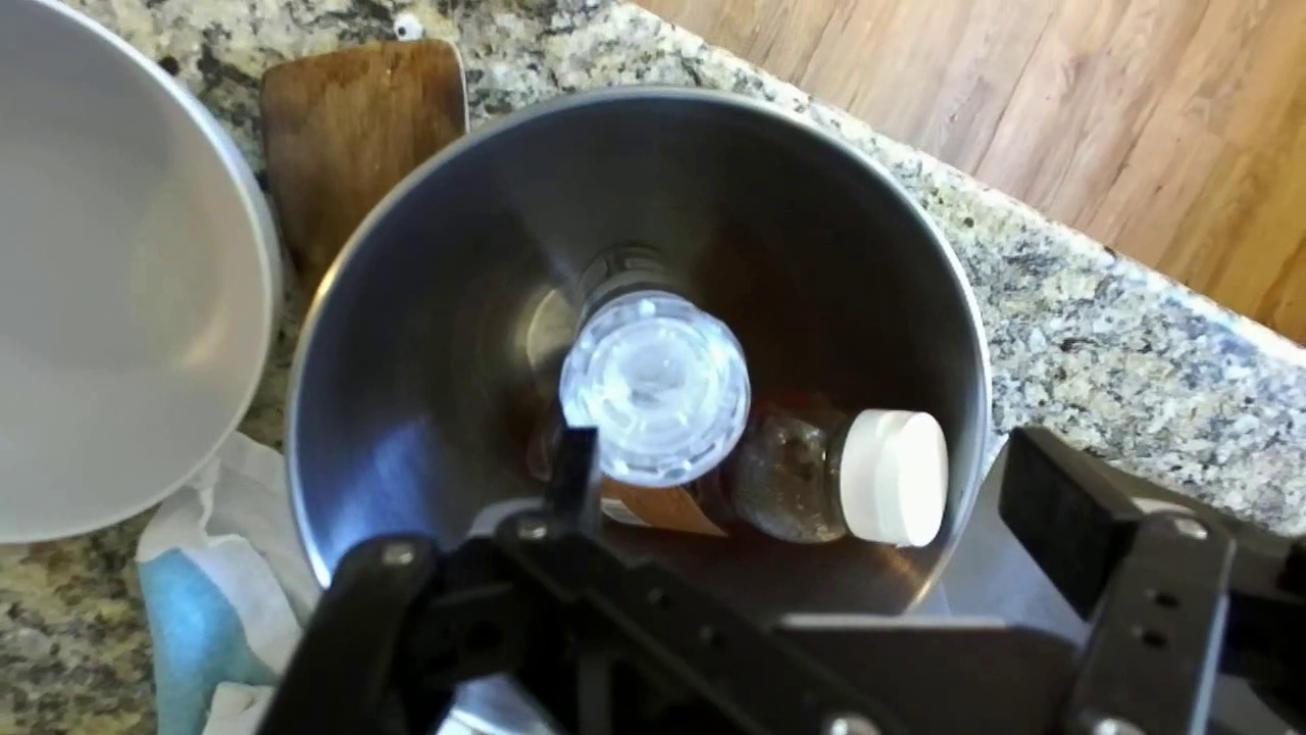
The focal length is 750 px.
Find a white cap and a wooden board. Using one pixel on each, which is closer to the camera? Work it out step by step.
White cap: pixel (893, 477), depth ~ 21.2 cm
Wooden board: pixel (356, 134), depth ~ 27.5 cm
Depths: 21.2 < 27.5
Closer to the camera: white cap
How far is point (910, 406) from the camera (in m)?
0.256
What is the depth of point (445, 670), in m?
0.112
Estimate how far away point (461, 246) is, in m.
0.240
